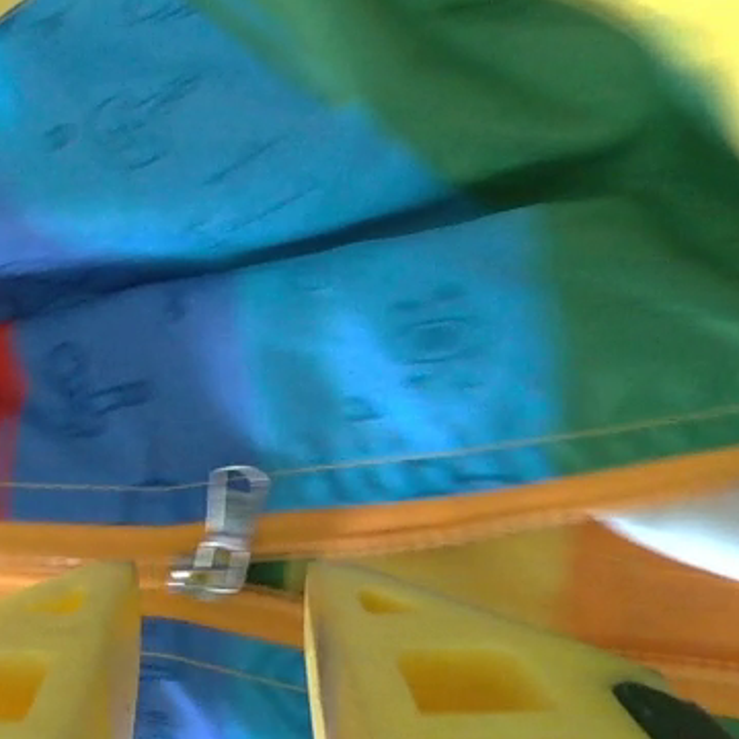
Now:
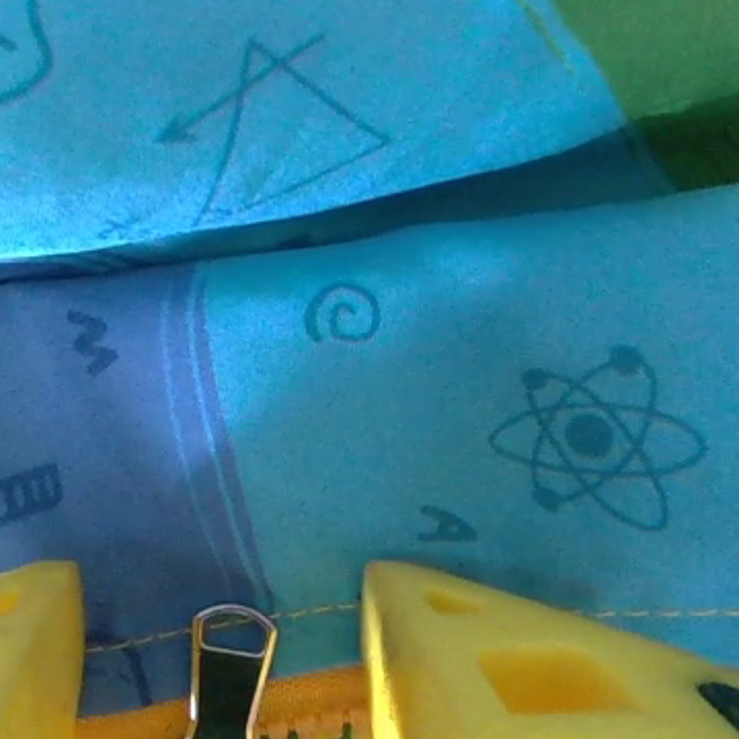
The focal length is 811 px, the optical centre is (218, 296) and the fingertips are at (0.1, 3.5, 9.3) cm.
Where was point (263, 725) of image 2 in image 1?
[259, 542]
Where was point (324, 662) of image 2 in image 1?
[300, 504]
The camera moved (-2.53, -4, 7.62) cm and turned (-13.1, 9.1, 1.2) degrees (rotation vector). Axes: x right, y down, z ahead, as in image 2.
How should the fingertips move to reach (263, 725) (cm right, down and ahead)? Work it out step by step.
Same point in image 1: (259, 542)
Lens distortion: small
With the camera's turn undone = (259, 542) rotated by (13.1, -9.1, -1.2) degrees = (133, 350)
Parallax in y = 350 − 725 = -375 px
Pixels from centre = 350 − 296 = 54 px
Depth = (focal length × move down − pixels from centre × move ahead) ÷ parallax = (811 × (-4) − 54 × 7.62) ÷ (-375) = (-3244 − 411.48) ÷ (-375) = -3655.48 ÷ (-375) = 9.7 cm
Right of the camera = (x − centre x) × depth ÷ focal length = (263 − 218) × 9.7 ÷ 811 = 0.5 cm
Down from the camera = (y − centre y) × depth ÷ focal length = (725 − 296) × 9.7 ÷ 811 = 5.1 cm
From the fingertips = (right, down, depth) − fingertips = (0.5, 5.1, 9.7) − (0.1, 3.5, 9.3) = (0.4, 1.6, 0.4) cm
Would the fingertips close on that exact spot? maybe
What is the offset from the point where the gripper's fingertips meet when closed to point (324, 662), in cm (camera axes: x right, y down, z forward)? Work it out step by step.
Same point in image 1: (300, 504)
Lens distortion: small
With the camera's turn undone = (300, 504) rotated by (13.1, -9.1, -1.2) degrees = (172, 313)
Parallax in y = 313 − 662 = -349 px
Pixels from centre = 313 − 296 = 17 px
Depth = (focal length × move down − pixels from centre × move ahead) ÷ parallax = (811 × (-4) − 17 × 7.62) ÷ (-349) = (-3244 − 129.54) ÷ (-349) = -3373.54 ÷ (-349) = 9.7 cm
Right of the camera = (x − centre x) × depth ÷ focal length = (324 − 218) × 9.7 ÷ 811 = 1.3 cm
Down from the camera = (y − centre y) × depth ÷ focal length = (662 − 296) × 9.7 ÷ 811 = 4.4 cm
From the fingertips = (right, down, depth) − fingertips = (1.3, 4.4, 9.7) − (0.1, 3.5, 9.3) = (1.2, 0.9, 0.4) cm
Would the fingertips close on that exact spot? yes
